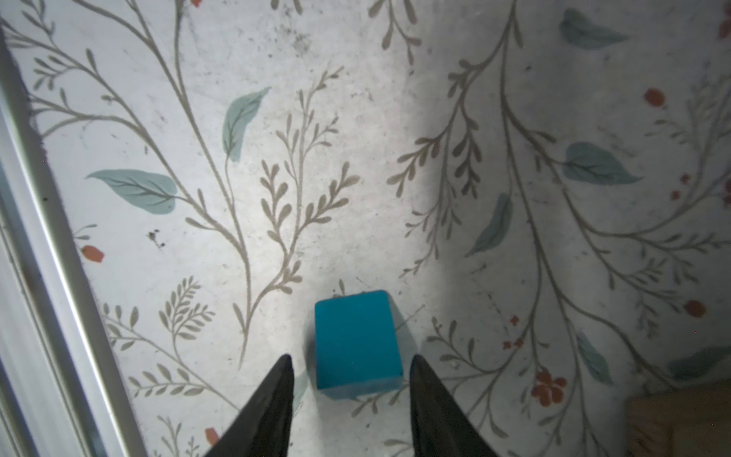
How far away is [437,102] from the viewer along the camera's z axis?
3.77 inches

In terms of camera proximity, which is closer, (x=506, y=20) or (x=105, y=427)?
(x=506, y=20)

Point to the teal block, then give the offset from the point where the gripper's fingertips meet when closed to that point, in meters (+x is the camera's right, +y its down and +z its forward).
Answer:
[355, 337], offset (0.002, -0.011, 0.001)

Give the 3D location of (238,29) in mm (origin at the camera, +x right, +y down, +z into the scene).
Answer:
(-41, -66, 92)

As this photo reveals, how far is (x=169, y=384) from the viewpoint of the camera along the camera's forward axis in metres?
0.110

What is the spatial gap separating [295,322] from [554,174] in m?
0.117

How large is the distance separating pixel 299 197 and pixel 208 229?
0.038 meters

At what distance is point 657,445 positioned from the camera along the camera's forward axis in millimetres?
102

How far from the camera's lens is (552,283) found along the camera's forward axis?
0.104 meters

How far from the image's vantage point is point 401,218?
101 mm

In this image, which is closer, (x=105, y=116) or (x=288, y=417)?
(x=288, y=417)

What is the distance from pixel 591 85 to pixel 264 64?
122 mm

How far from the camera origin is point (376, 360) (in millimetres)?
90

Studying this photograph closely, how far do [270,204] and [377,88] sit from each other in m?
0.058

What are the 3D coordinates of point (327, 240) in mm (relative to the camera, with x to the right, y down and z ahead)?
(-10, 6, 102)

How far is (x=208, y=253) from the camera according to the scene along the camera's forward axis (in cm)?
10.3

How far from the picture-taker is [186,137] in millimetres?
97
